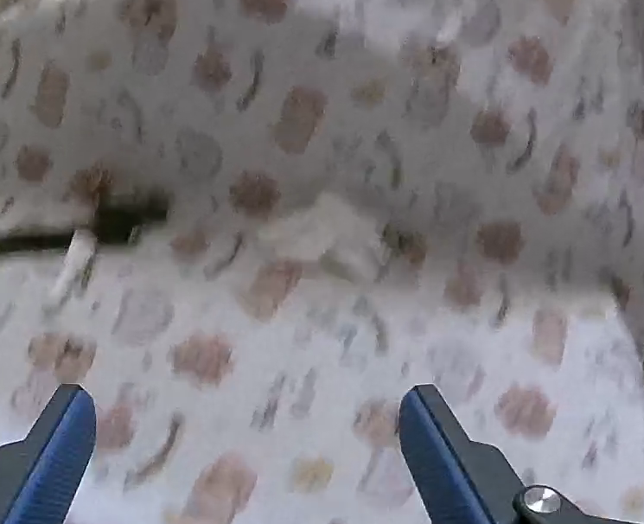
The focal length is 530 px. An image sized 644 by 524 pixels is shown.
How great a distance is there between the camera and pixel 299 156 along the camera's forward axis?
32.3 cm

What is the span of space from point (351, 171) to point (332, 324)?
9.9 cm

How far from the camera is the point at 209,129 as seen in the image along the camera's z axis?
32.1 centimetres

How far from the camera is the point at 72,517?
0.600 ft

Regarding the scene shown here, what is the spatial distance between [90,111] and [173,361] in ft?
0.601

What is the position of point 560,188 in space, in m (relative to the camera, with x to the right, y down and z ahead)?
(0.151, -0.045, 0.308)

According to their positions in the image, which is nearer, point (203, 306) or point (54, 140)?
point (203, 306)

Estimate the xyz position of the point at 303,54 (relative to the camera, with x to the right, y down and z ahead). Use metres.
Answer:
(-0.008, -0.115, 0.280)

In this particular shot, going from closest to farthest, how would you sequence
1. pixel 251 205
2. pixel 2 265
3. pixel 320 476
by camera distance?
pixel 320 476
pixel 2 265
pixel 251 205

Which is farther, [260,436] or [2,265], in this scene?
[2,265]

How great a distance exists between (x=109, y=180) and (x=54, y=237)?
0.064 meters

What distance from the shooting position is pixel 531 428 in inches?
9.76

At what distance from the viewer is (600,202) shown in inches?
12.26

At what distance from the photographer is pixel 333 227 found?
1.049 ft

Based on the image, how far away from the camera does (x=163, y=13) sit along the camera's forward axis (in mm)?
274

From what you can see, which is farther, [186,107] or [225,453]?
[186,107]

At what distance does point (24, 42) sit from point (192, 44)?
120mm

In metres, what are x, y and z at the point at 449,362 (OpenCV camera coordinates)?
(0.069, 0.053, 0.274)

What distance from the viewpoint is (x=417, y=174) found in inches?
12.51

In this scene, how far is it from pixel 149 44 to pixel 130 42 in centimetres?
1.3

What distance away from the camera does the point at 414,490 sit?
0.711 ft

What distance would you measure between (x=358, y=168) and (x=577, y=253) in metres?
0.164

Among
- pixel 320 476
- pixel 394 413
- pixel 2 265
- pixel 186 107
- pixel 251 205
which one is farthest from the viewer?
pixel 251 205
